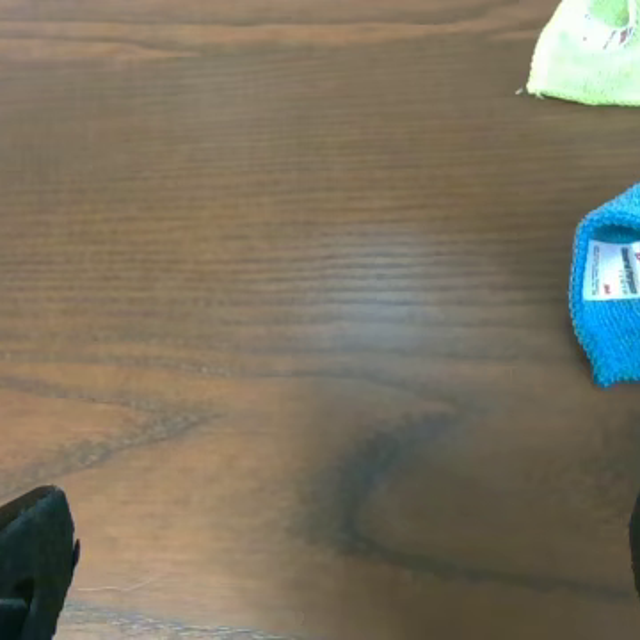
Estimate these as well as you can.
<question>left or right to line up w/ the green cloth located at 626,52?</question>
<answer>Right.</answer>
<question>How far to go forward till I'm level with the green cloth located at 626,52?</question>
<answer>18.8cm.</answer>
